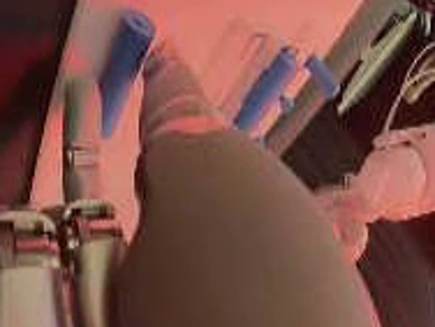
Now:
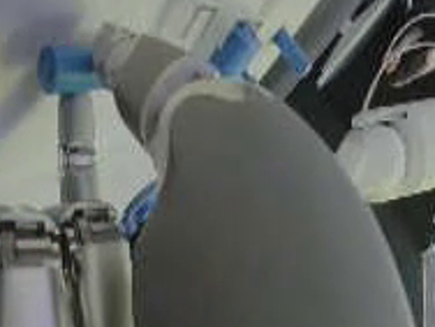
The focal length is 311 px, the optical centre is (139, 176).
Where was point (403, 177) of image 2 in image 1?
[423, 195]
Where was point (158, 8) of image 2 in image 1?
[221, 35]
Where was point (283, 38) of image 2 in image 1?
[313, 62]
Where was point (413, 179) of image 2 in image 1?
[432, 197]
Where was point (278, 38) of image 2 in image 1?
[309, 62]
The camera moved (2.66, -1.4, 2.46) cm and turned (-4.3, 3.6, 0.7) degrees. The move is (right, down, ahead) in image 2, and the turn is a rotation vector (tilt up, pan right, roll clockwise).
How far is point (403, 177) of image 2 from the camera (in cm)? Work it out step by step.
In image 1: (423, 195)
Lens distortion: too large to triangulate
Depth ~ 36.5 cm
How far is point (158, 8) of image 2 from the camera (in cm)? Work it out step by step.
In image 1: (221, 35)
Lens distortion: too large to triangulate
Depth ~ 14.7 cm
